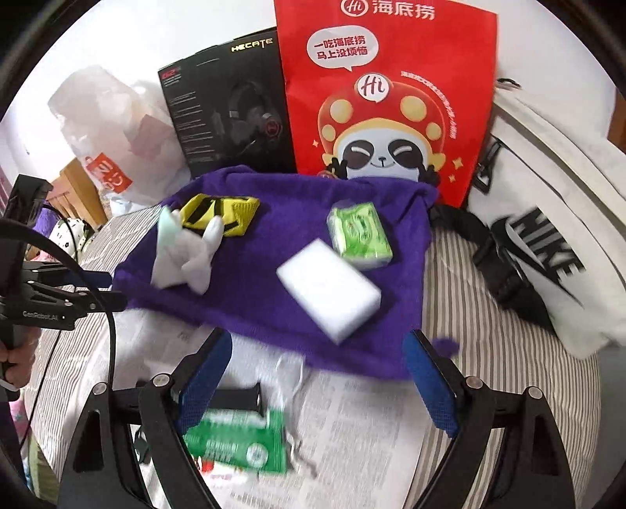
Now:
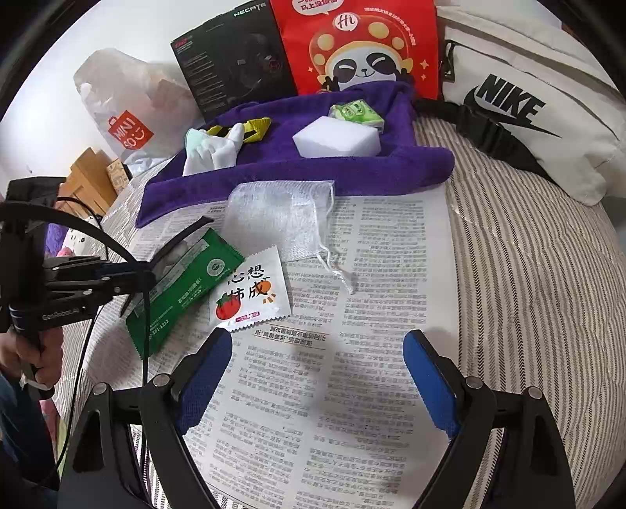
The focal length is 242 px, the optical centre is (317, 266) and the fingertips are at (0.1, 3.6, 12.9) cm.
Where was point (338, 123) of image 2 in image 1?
[333, 262]
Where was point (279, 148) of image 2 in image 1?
[261, 265]
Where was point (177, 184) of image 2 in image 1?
[145, 290]
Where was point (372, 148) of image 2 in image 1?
[367, 315]
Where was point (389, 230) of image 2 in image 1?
[362, 431]
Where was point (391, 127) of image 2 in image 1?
[399, 255]
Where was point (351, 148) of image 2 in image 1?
[339, 326]
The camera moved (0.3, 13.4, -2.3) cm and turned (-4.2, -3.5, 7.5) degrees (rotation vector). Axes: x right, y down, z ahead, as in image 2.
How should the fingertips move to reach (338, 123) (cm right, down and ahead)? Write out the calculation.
In image 1: (333, 262)
Lens distortion: too large to triangulate
Depth by eye ≈ 22.2 cm
Right of the camera ≈ 2.2 cm
Down from the camera ≈ -15.1 cm
From the fingertips = (right, down, depth) - fingertips = (2.2, -15.1, 22.2) - (0.1, 3.6, 12.9) = (2.1, -18.7, 9.3) cm
Between the fingers? no
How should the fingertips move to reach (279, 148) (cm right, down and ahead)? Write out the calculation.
In image 1: (261, 265)
Lens distortion: too large to triangulate
Depth by eye ≈ 28.1 cm
Right of the camera ≈ -4.9 cm
Down from the camera ≈ -15.1 cm
From the fingertips = (right, down, depth) - fingertips = (-4.9, -15.1, 28.1) - (0.1, 3.6, 12.9) = (-5.0, -18.7, 15.2) cm
Between the fingers? no
